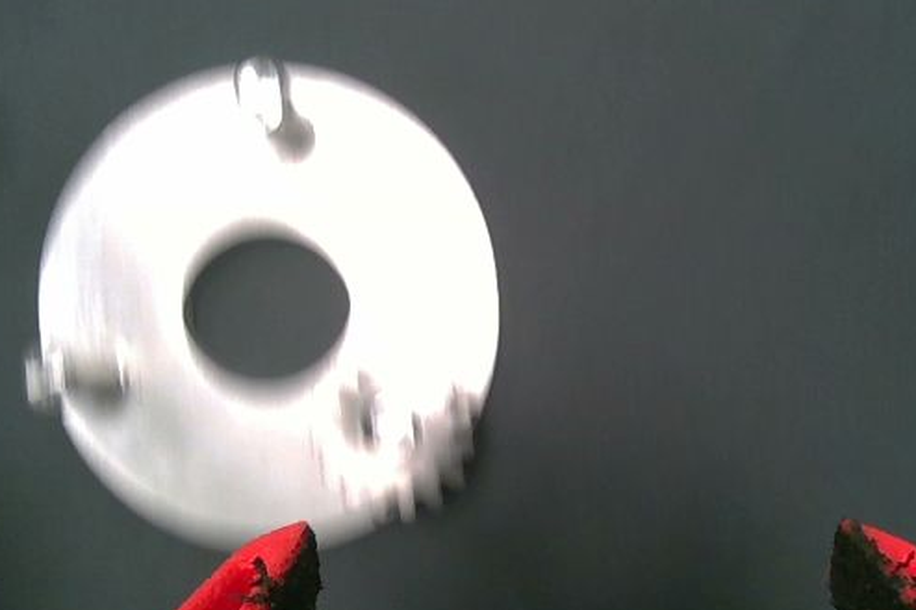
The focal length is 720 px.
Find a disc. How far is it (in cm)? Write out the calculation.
Pixel: (266, 308)
Edges: (42, 276), (498, 337)
Apparent size = √((498 - 42)² + (337 - 276)²) = 460 px
Real size ≈ 13.7 cm
Distance from the camera = focal length × real size / apparent size = 720 × 13.7 / 460 = 21.4 cm
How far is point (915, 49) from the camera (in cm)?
21.5
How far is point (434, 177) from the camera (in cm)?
21.0
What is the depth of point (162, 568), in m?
0.216
